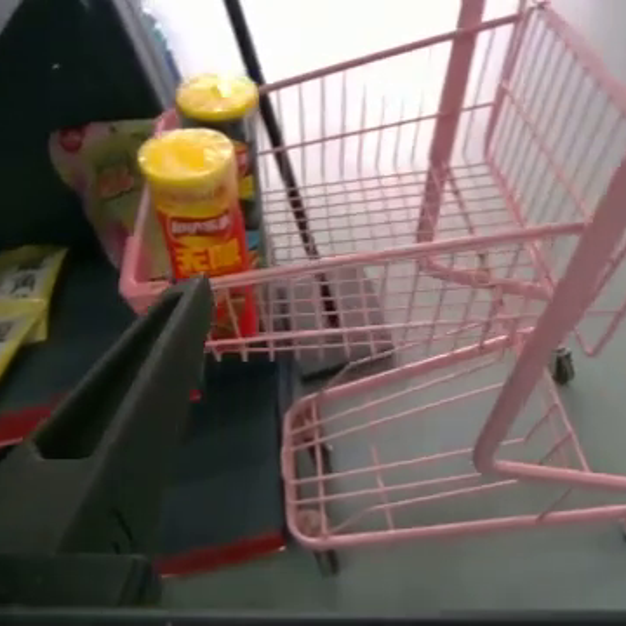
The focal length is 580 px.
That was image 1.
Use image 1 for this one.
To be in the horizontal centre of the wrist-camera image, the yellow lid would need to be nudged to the right.
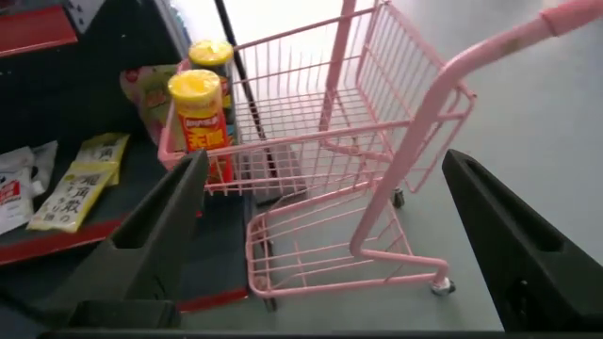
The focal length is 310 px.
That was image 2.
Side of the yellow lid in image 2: left.
